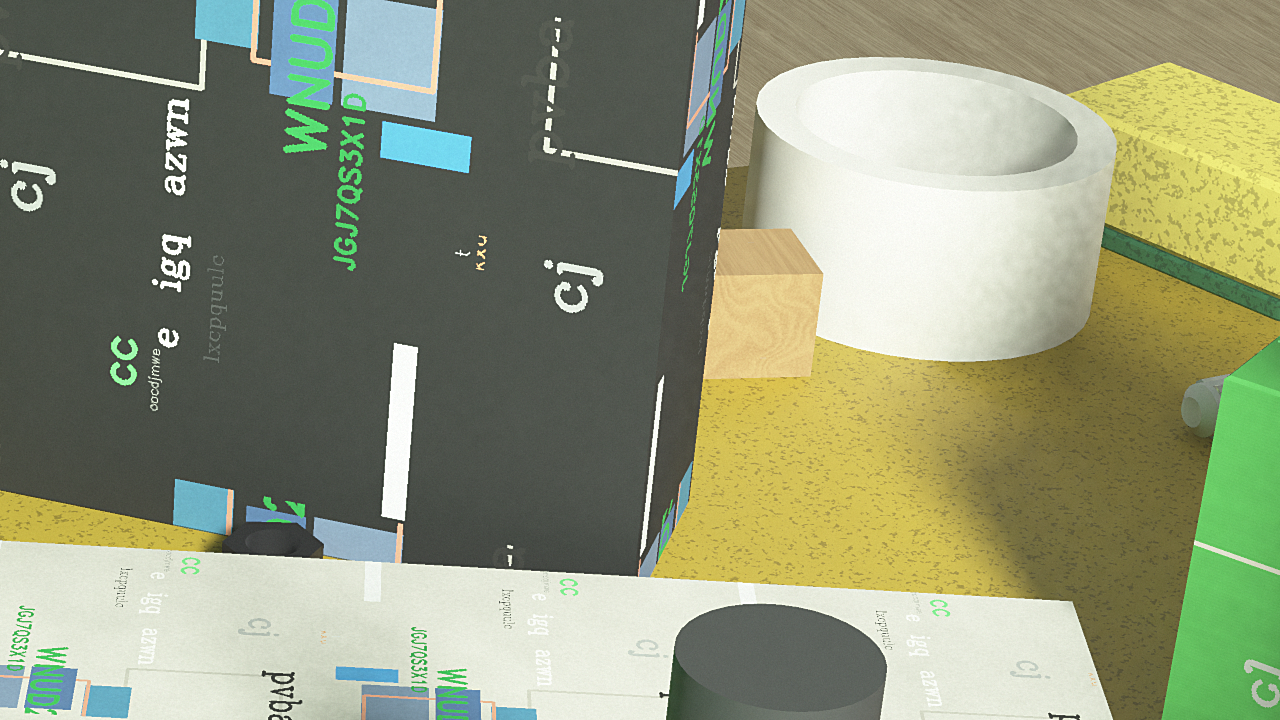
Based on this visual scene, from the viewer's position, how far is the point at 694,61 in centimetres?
72.3

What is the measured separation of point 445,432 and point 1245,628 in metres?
0.18

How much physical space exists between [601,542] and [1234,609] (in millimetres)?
143

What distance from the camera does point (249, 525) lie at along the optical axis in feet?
2.54

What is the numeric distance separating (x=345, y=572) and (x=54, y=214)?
0.10 m

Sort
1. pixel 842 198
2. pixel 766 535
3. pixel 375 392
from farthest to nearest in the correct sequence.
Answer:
pixel 842 198 > pixel 766 535 > pixel 375 392

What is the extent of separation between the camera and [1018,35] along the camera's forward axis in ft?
12.56

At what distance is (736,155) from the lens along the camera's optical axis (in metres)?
3.42

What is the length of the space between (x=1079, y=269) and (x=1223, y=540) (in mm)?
232

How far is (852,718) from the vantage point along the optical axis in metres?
0.48

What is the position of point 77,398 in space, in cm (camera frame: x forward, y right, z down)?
(78.3, -12.6, 0.9)

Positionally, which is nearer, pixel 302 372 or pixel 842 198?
pixel 302 372

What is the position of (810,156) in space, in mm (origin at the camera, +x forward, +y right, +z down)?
(905, 44, -53)

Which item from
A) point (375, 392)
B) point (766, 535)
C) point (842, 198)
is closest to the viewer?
point (375, 392)

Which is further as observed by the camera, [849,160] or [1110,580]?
[849,160]

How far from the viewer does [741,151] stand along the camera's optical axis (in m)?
3.44

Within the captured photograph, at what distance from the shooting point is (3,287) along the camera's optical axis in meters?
0.78

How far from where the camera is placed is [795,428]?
0.87 meters

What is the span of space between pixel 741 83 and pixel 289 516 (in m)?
2.85

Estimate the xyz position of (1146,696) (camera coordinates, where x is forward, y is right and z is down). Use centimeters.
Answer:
(76.4, 11.0, 7.3)

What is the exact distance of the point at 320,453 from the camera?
774 mm

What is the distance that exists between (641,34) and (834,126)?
0.841 feet
